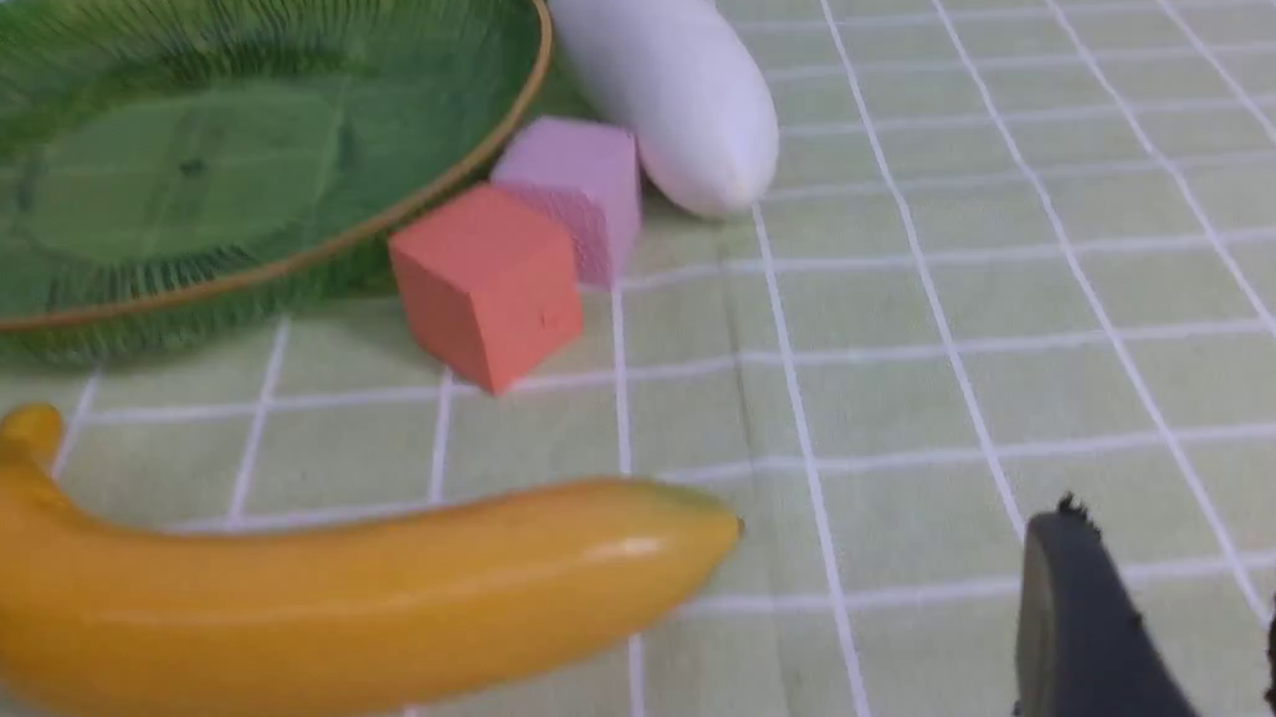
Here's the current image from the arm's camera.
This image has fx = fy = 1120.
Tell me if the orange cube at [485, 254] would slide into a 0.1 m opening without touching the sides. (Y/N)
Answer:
Y.
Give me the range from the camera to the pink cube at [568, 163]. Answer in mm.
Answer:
I'd estimate 352 mm.
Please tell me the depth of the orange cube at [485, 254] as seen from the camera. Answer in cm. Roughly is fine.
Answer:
I'd say 32 cm.
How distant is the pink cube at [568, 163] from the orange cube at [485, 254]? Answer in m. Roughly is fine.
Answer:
I get 0.05 m.
